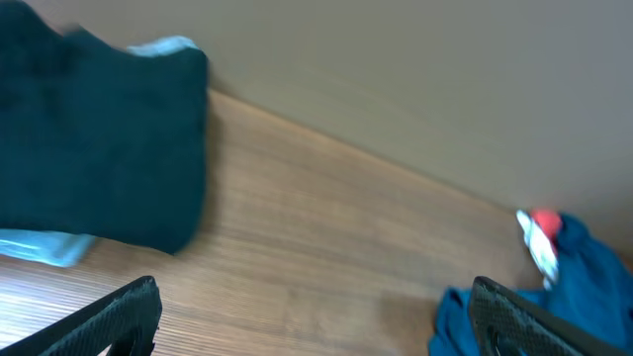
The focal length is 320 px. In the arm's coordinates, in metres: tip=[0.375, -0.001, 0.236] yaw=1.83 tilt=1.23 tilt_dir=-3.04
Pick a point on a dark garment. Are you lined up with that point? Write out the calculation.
Dark garment: at (104, 107)
Going straight down, the gripper lands: below the picture
Offset right in the picture ≈ -0.159 m
Offset up in the picture ≈ 0.235 m
Picture right, in the arm's axes = (cos(yaw), sin(yaw)) = (cos(1.83), sin(1.83)) = (-0.256, 0.967)
Picture up, in the arm's axes = (-sin(yaw), cos(yaw)) = (-0.967, -0.256)
Move = offset right × picture right + offset up × picture up = -0.159 × (-0.256, 0.967) + 0.235 × (-0.967, -0.256) = (-0.187, -0.214) m
Goal = tip + move = (0.375, -0.001) + (-0.187, -0.214) = (0.188, -0.215) m
Distance to move = √((-0.187)² + (-0.214)²) = 0.284 m
Lined up (within 0.02 m)? 0.284 ≥ 0.02, so no
